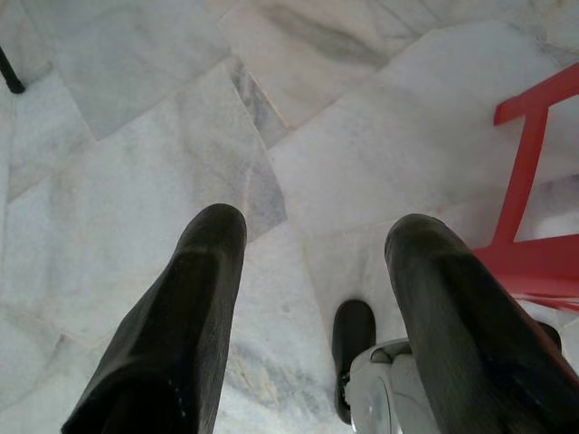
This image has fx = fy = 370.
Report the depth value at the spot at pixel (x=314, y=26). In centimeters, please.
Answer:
I'd say 70.7 cm.
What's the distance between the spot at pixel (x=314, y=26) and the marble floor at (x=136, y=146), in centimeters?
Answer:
Just about 41.8 cm.
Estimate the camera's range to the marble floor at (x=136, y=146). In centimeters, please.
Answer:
Looks like 72.0 cm.
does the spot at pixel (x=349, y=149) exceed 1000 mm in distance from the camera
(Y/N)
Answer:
N
